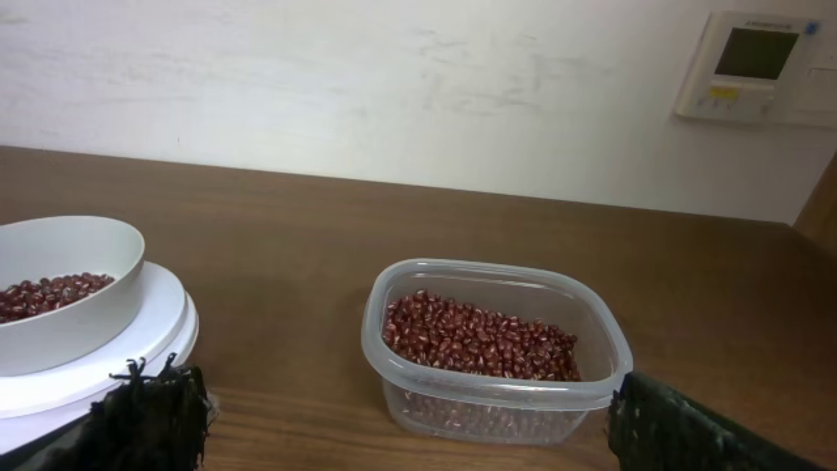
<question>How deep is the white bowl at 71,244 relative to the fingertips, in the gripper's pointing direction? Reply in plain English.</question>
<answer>Measured along the approach axis, the fingertips are short of the white bowl at 71,244 by 20.2 cm.</answer>
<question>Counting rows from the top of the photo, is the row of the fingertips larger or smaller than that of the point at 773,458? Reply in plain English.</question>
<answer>The row number is smaller for the fingertips.</answer>
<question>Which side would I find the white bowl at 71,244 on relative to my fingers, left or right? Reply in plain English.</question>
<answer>To grasp the white bowl at 71,244, the jaws have to slide left.</answer>
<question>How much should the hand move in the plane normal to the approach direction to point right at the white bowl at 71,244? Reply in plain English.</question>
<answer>Aligning the claw with the white bowl at 71,244 in the gripper's own frame takes 25.2 cm to the left and 6.2 cm down.</answer>
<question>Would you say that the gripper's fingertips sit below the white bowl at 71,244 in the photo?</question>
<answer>Yes.</answer>
